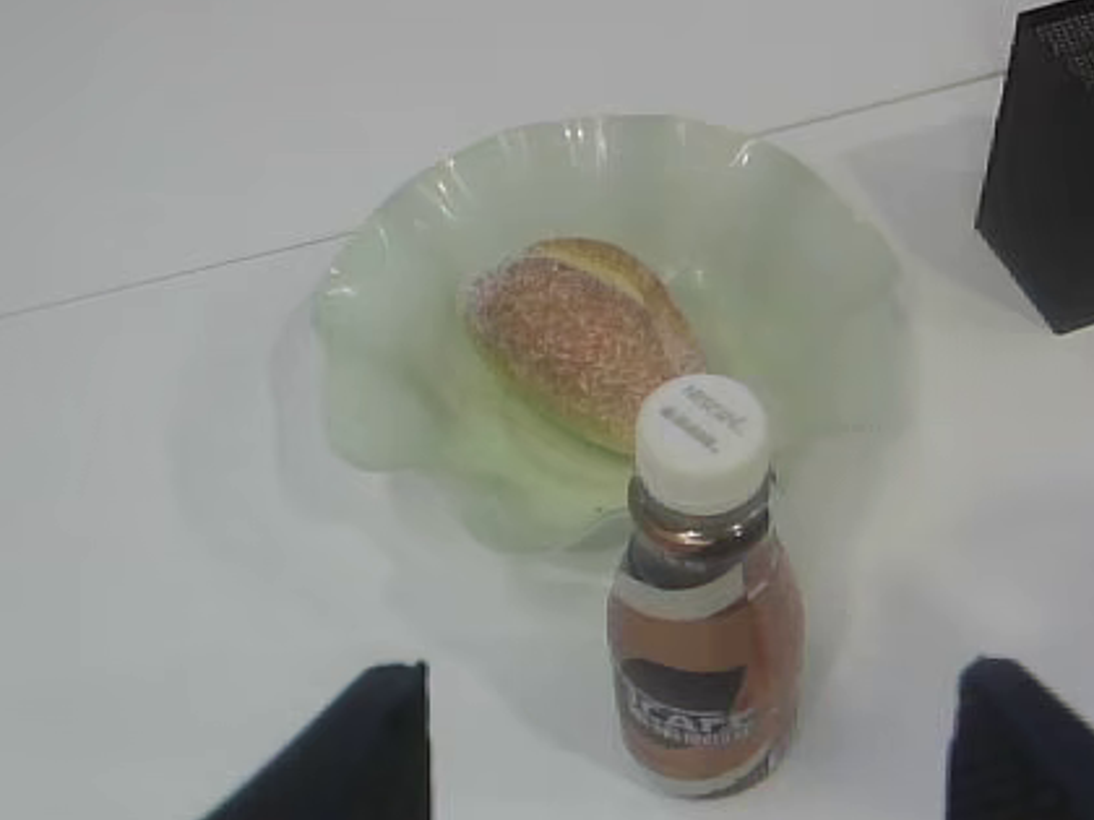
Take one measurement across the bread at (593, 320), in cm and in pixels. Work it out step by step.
Physical span ≈ 6.5 cm
Endpoints: (527, 396), (642, 265)
Span in the image = √((642 − 527)² + (396 − 265)²) = 174 px
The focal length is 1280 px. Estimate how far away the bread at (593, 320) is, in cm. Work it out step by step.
Distance = focal length × physical span ÷ span in the image = 1280 × 6.5 ÷ 174 = 47.8 cm
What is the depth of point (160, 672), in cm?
44.7
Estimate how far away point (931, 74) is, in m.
0.633
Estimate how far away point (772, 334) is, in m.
0.518
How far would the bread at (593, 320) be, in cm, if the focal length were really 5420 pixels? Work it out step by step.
Distance = focal length × physical span ÷ span in the image = 5420 × 6.5 ÷ 174 = 202.5 cm
